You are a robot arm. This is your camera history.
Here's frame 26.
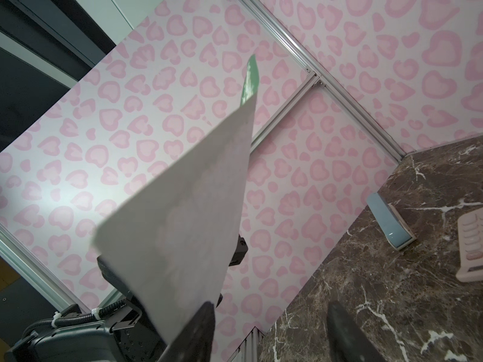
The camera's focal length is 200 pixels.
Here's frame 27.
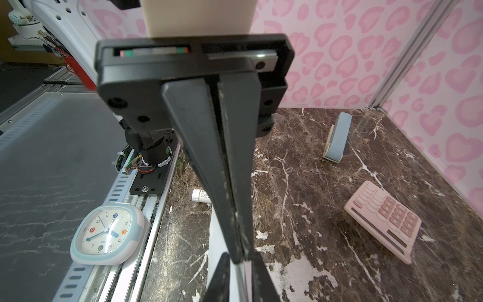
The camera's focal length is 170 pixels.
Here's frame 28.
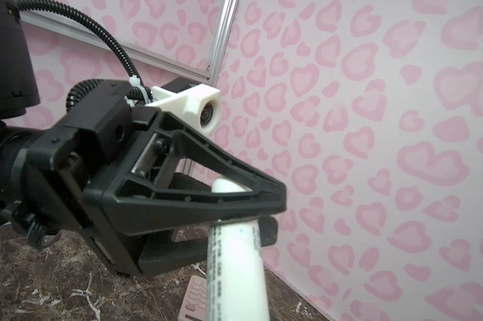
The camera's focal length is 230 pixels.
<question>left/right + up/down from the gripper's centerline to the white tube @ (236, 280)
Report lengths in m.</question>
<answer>right by 0.012 m; up by 0.015 m</answer>
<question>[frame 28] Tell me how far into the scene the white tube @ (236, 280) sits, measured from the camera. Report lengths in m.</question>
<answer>approx. 0.091 m</answer>
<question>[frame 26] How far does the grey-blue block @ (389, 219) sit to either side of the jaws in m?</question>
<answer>right by 0.241 m</answer>
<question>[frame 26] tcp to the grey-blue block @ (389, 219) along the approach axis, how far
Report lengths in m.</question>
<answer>approx. 0.263 m</answer>
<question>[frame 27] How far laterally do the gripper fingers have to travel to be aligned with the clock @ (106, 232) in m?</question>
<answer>left by 0.232 m</answer>
